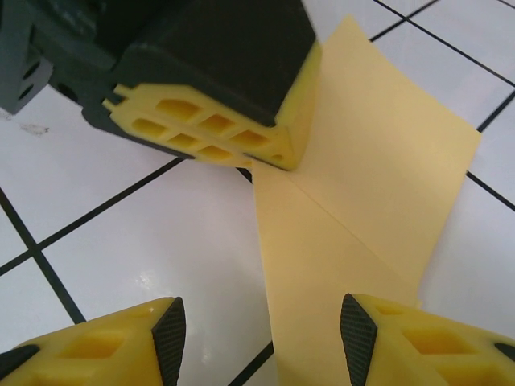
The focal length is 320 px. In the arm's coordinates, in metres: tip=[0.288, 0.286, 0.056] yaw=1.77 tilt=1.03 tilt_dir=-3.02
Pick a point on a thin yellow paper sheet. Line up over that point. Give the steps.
Thin yellow paper sheet: at (351, 223)
Where the gripper would land: (252, 337)
Error right in the picture ≈ 0.049 m
Error up in the picture ≈ 0.051 m
Picture right, in the arm's axes = (cos(yaw), sin(yaw)) = (cos(1.77), sin(1.77)) = (-0.198, 0.980)
Picture up, in the arm's axes = (-sin(yaw), cos(yaw)) = (-0.980, -0.198)
Move = error right * picture right + error up * picture up = 0.049 * (-0.198, 0.980) + 0.051 * (-0.980, -0.198) = (-0.060, 0.038) m
New position = tip + move = (0.288, 0.286) + (-0.060, 0.038) = (0.228, 0.324) m
Length of the move = sqrt((-0.060)^2 + 0.038^2) = 0.071 m
Lined up before the move (within 0.02 m)? 0.071 >= 0.02, so no
